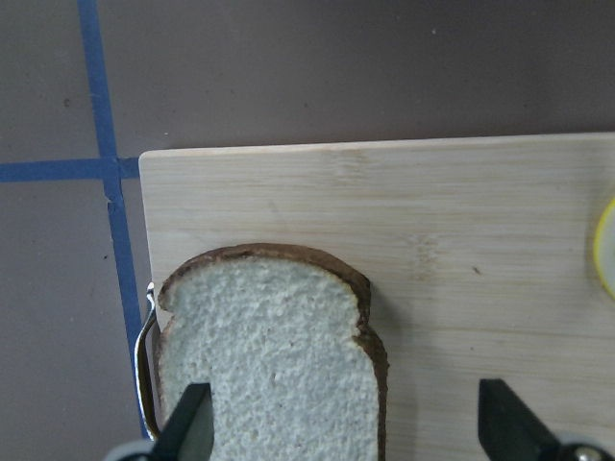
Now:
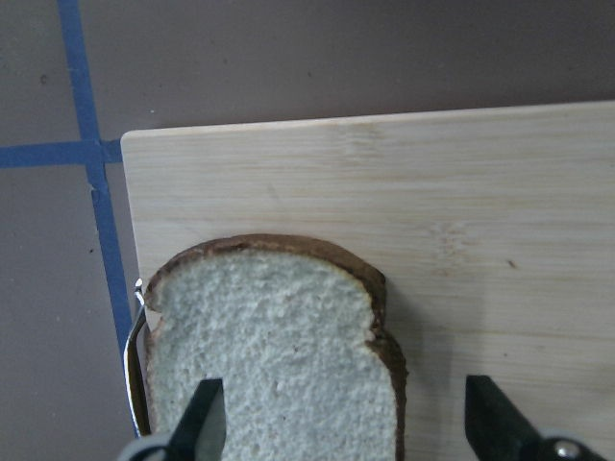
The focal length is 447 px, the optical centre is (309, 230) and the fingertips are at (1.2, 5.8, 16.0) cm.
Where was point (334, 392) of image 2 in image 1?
[325, 382]
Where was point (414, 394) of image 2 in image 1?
[394, 383]
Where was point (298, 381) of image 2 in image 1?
[293, 372]
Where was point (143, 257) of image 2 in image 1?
[156, 263]
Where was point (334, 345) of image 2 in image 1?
[326, 340]
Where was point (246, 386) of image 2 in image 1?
[247, 377]
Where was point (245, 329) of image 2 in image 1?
[247, 327]
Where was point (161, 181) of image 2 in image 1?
[175, 196]
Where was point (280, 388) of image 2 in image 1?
[277, 379]
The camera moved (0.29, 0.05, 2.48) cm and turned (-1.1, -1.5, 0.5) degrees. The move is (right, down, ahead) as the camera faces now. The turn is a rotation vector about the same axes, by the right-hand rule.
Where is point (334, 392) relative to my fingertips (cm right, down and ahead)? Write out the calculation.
In image 1: (325, 382)
Lens distortion: small
Corrected for the turn = (325, 382) rotated by (1.1, 1.5, -0.5) degrees = (338, 372)
Parallax in y = 372 - 392 = -20 px
Pixels from centre = 372 - 230 = 142 px
Depth = (focal length * move down - pixels from centre * move ahead) / parallax = (447 * 0.05 - 142 * 2.48) / (-20) = (22.35 - 352.16) / (-20) = -329.81 / (-20) = 16.5 cm
Right of the camera = (x - centre x) * depth / focal length = (334 - 309) * 16.5 / 447 = 0.9 cm
Down from the camera = (y - centre y) * depth / focal length = (392 - 230) * 16.5 / 447 = 6.0 cm
Offset = (right, down, depth) - fingertips = (0.9, 6.0, 16.5) - (1.2, 5.8, 16.0) = (-0.3, 0.2, 0.5) cm
Between the fingers? yes
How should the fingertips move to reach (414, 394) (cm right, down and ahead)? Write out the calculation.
In image 1: (394, 383)
Lens distortion: small
Corrected for the turn = (394, 383) rotated by (1.1, 1.5, -0.5) degrees = (407, 373)
Parallax in y = 373 - 394 = -21 px
Pixels from centre = 373 - 230 = 143 px
Depth = (focal length * move down - pixels from centre * move ahead) / parallax = (447 * 0.05 - 143 * 2.48) / (-21) = (22.35 - 354.64) / (-21) = -332.29 / (-21) = 15.8 cm
Right of the camera = (x - centre x) * depth / focal length = (414 - 309) * 15.8 / 447 = 3.7 cm
Down from the camera = (y - centre y) * depth / focal length = (394 - 230) * 15.8 / 447 = 5.8 cm
Offset = (right, down, depth) - fingertips = (3.7, 5.8, 15.8) - (1.2, 5.8, 16.0) = (2.5, 0.0, -0.2) cm
Between the fingers? maybe
